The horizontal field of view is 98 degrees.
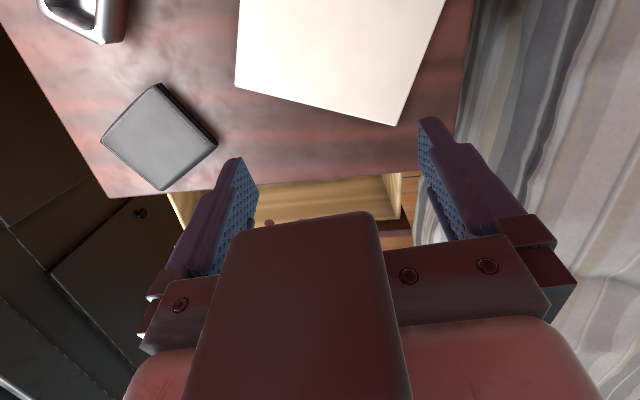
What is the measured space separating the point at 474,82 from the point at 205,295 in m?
0.564

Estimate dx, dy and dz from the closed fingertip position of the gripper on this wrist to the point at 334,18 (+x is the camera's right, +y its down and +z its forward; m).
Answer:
(0.008, -0.154, 0.113)

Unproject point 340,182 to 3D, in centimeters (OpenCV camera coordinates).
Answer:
(4.4, -3.7, 59.4)

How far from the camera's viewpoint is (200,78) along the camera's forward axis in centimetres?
31.0

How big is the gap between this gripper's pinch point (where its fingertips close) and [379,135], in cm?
20.3

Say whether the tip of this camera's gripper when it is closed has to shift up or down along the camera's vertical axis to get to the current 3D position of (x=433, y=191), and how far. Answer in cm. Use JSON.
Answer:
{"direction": "down", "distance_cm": 1.9}

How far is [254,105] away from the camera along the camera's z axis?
1.063 feet

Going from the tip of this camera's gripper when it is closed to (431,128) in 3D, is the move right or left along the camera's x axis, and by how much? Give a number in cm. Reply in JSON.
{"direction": "right", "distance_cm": 4.6}

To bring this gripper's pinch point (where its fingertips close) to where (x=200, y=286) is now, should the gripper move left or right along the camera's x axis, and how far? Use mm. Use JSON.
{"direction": "left", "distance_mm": 40}

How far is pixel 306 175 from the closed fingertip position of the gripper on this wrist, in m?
0.217

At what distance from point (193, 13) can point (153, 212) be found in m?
0.661

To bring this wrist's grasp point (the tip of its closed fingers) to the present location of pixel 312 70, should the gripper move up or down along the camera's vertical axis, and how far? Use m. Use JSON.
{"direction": "up", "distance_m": 0.115}

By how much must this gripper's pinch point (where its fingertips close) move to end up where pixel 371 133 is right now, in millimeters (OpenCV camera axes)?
(57, -58, 182)

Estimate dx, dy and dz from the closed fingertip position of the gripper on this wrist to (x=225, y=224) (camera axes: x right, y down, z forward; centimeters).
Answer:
(-4.6, 3.3, -3.8)

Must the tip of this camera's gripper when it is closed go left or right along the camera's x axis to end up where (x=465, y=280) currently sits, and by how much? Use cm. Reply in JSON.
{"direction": "right", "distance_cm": 2.7}

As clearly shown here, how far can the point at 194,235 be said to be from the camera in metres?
0.111

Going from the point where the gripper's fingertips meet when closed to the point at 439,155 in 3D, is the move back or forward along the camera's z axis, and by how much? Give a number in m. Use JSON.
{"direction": "back", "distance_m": 0.042}

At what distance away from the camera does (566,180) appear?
1.102ft

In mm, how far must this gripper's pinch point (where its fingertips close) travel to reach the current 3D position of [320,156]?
203
